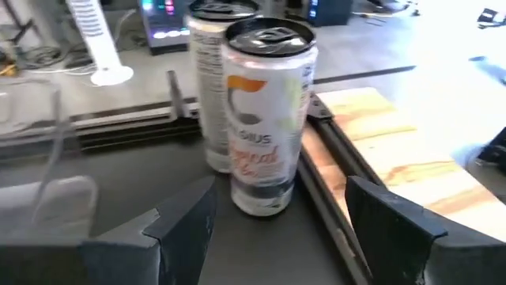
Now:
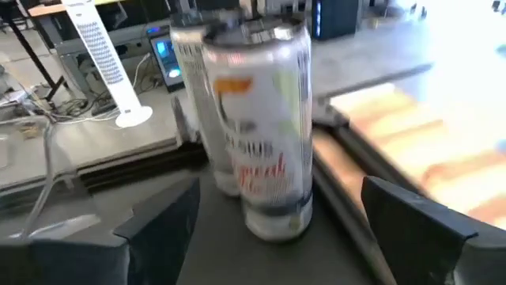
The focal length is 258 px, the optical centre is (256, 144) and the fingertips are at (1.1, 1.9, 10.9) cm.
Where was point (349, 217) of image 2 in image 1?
[322, 202]
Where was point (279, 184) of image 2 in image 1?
[270, 171]
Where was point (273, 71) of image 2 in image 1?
[282, 78]
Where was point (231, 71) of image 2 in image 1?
[245, 72]
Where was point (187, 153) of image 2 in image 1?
[179, 128]
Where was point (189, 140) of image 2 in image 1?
[182, 115]
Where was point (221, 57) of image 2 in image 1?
[239, 59]
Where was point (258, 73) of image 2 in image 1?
[270, 78]
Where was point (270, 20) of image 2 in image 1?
[286, 32]
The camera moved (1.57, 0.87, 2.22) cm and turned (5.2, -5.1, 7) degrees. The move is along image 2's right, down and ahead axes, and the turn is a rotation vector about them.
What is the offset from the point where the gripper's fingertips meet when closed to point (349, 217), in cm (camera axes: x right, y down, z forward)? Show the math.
In image 1: (322, 202)
Lens distortion: small, but the shift is too small to rely on once the turn is undone
Estimated depth ≈ 19.8 cm
Right of the camera = (x − centre x) × depth ÷ focal length = (349 − 256) × 19.8 ÷ 258 = 7.1 cm
Down from the camera = (y − centre y) × depth ÷ focal length = (217 − 144) × 19.8 ÷ 258 = 5.6 cm
Offset = (right, down, depth) − fingertips = (7.1, 5.6, 19.8) − (1.1, 1.9, 10.9) = (6.0, 3.7, 8.9) cm
Between the fingers? no
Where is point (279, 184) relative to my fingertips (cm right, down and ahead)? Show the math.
In image 1: (270, 171)
Lens distortion: small
With the camera's turn undone = (270, 171) rotated by (-5.2, 5.1, -7) degrees = (298, 192)
Parallax in x = 298 − 279 = 19 px
Pixels from centre = 298 − 256 = 42 px
Depth = (focal length × move right − pixels from centre × move ahead) ÷ parallax = (258 × 1.57 − 42 × 2.22) ÷ 19 = (405.06 − 93.24) ÷ 19 = 311.82 ÷ 19 = 16.4 cm
Right of the camera = (x − centre x) × depth ÷ focal length = (279 − 256) × 16.4 ÷ 258 = 1.5 cm
Down from the camera = (y − centre y) × depth ÷ focal length = (184 − 144) × 16.4 ÷ 258 = 2.5 cm
Offset = (right, down, depth) − fingertips = (1.5, 2.5, 16.4) − (1.1, 1.9, 10.9) = (0.4, 0.6, 5.5) cm
Between the fingers? no
